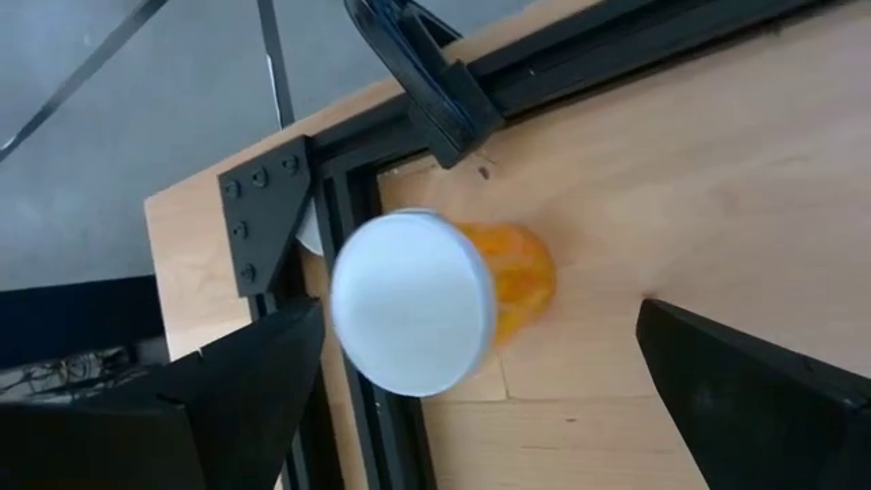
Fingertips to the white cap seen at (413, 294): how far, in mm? 18 mm
